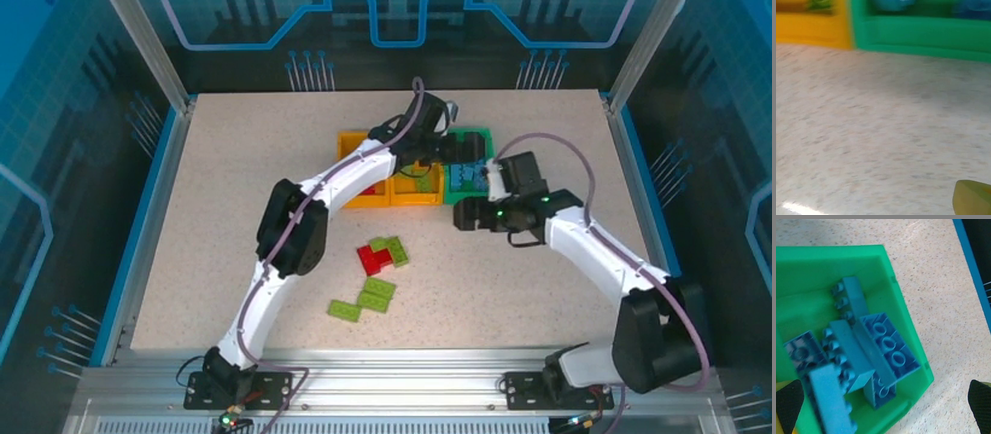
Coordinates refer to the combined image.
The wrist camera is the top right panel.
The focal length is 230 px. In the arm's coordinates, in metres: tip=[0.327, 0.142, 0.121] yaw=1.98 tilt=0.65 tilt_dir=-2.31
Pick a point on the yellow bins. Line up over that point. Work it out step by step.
Yellow bins: pixel (787, 26)
Where the gripper would land: (899, 161)
Offset right in the picture: about -0.086 m
Offset up in the picture: about 0.117 m
Picture right, in the arm's axes = (cos(yaw), sin(yaw)) = (cos(1.98), sin(1.98)) = (-0.398, 0.917)
Picture up, in the arm's axes = (-sin(yaw), cos(yaw)) = (-0.917, -0.398)
Move = offset right * picture right + offset up * picture up = -0.086 * (-0.398, 0.917) + 0.117 * (-0.917, -0.398) = (-0.073, -0.125) m
New position = tip + move = (0.327, 0.142) + (-0.073, -0.125) = (0.254, 0.017) m
Length of the move = sqrt((-0.073)^2 + (-0.125)^2) = 0.145 m
Lined up before moving (within 0.02 m)? 0.145 >= 0.02, so no
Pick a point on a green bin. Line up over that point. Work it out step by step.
Green bin: pixel (934, 37)
Where the gripper would land: (899, 161)
Offset right in the picture: about 0.033 m
Offset up in the picture: about 0.089 m
Picture right, in the arm's axes = (cos(yaw), sin(yaw)) = (cos(1.98), sin(1.98)) = (-0.398, 0.917)
Picture up, in the arm's axes = (-sin(yaw), cos(yaw)) = (-0.917, -0.398)
Move = offset right * picture right + offset up * picture up = 0.033 * (-0.398, 0.917) + 0.089 * (-0.917, -0.398) = (-0.095, -0.005) m
New position = tip + move = (0.327, 0.142) + (-0.095, -0.005) = (0.232, 0.137) m
Length of the move = sqrt((-0.095)^2 + (-0.005)^2) = 0.095 m
Lined up before moving (within 0.02 m)? 0.095 >= 0.02, so no
